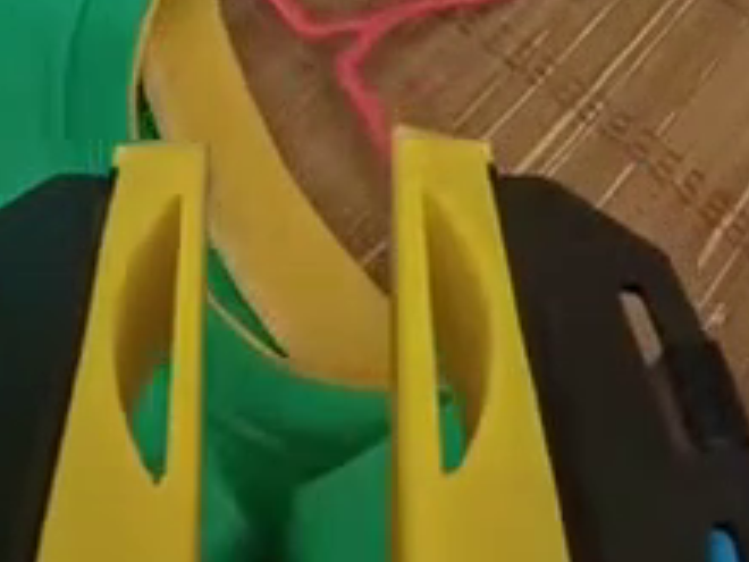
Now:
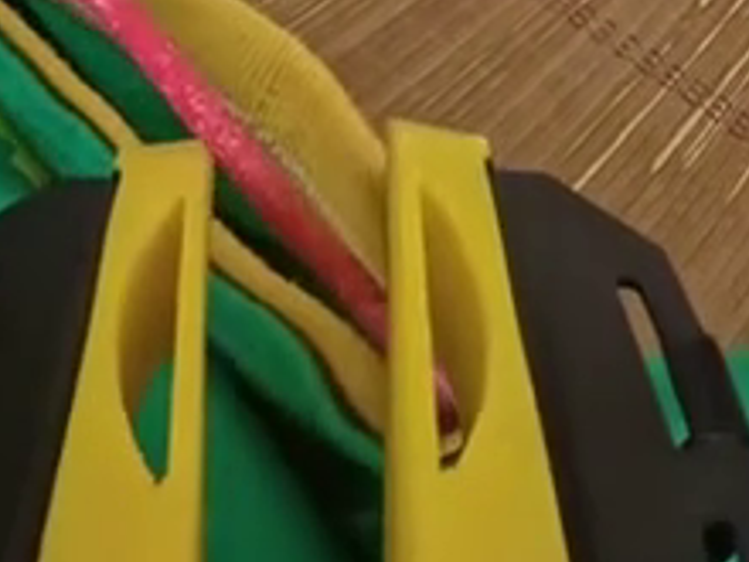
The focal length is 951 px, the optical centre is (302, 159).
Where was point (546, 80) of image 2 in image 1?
[404, 79]
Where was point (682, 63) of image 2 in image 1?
[558, 55]
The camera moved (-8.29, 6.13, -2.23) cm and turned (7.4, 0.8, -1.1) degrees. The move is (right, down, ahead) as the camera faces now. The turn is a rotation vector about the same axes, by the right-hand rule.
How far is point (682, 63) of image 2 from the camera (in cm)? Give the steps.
Match in image 1: (558, 55)
Lens distortion: too large to triangulate
Estimated depth ≈ 48.4 cm
